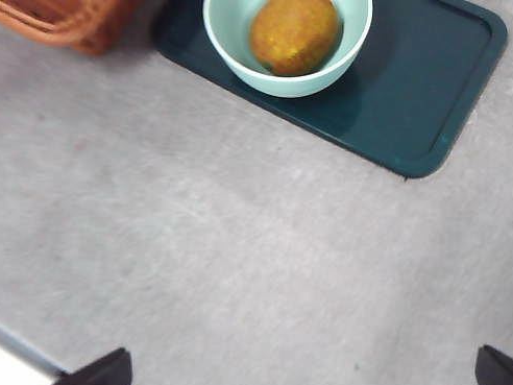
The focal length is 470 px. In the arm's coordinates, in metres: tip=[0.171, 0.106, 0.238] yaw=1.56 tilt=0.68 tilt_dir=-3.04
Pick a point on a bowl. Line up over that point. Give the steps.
Bowl: at (223, 47)
Where the gripper would land: (327, 383)
Gap right in the image ≈ -0.073 m
Gap up in the image ≈ 0.231 m
Image right, in the arm's axes = (cos(yaw), sin(yaw)) = (cos(1.56), sin(1.56)) = (0.011, 1.000)
Image up, in the arm's axes = (-sin(yaw), cos(yaw)) = (-1.000, 0.011)
Move = gap right · image right + gap up · image up = -0.073 · (0.011, 1.000) + 0.231 · (-1.000, 0.011) = (-0.232, -0.070) m
Target = tip + move = (0.171, 0.106) + (-0.232, -0.070) = (-0.061, 0.036) m
Length of the move = √((-0.232)² + (-0.070)²) = 0.242 m
Lined up already (within 0.02 m)? 0.242 ≥ 0.02, so no
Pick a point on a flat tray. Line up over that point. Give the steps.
Flat tray: at (431, 94)
Where the gripper would land: (327, 383)
Gap right in the image ≈ 0.085 m
Gap up in the image ≈ 0.226 m
Image right, in the arm's axes = (cos(yaw), sin(yaw)) = (cos(1.56), sin(1.56)) = (0.011, 1.000)
Image up, in the arm's axes = (-sin(yaw), cos(yaw)) = (-1.000, 0.011)
Move = gap right · image right + gap up · image up = 0.085 · (0.011, 1.000) + 0.226 · (-1.000, 0.011) = (-0.225, 0.087) m
Target = tip + move = (0.171, 0.106) + (-0.225, 0.087) = (-0.054, 0.193) m
Length of the move = √((-0.225)² + 0.087²) = 0.241 m
Lined up already (within 0.02 m)? 0.241 ≥ 0.02, so no
